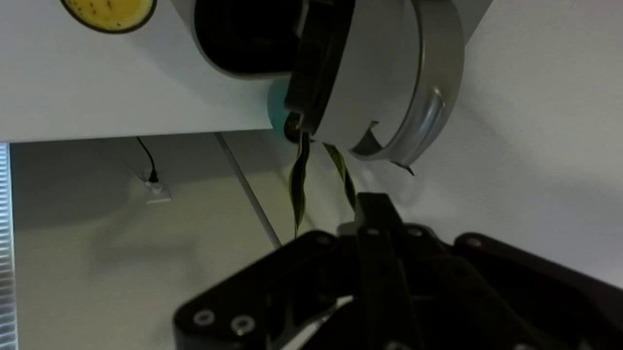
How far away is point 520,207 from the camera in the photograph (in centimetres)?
70.2

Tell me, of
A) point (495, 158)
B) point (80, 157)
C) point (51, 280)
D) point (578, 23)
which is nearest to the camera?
point (578, 23)

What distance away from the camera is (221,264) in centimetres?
107.5

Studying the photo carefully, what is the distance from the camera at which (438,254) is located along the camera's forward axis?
108 millimetres

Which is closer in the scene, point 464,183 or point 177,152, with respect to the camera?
point 464,183

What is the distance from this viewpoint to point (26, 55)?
1.562ft

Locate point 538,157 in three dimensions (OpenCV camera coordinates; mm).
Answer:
(419, -35, 662)

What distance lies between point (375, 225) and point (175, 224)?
107.6 cm

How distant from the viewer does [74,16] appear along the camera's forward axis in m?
0.373

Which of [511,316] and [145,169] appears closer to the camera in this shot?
[511,316]

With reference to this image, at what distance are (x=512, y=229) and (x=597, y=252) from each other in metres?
0.142

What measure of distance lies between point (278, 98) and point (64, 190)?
0.759 metres

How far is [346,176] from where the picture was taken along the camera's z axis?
55.3 cm

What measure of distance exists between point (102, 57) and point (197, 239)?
2.248 feet

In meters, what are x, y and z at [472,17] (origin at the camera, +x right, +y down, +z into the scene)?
(0.170, -0.168, 0.378)

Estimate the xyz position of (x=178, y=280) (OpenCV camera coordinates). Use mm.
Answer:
(-369, 291, 994)

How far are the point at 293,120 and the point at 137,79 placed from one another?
0.888 feet

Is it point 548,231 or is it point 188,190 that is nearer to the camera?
point 548,231

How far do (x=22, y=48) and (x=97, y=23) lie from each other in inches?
6.57

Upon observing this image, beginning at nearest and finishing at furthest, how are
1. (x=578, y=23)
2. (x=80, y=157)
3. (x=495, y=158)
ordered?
(x=578, y=23), (x=495, y=158), (x=80, y=157)

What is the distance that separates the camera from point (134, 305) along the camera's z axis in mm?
907

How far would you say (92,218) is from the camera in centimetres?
101.2

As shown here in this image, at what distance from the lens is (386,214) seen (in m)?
0.145
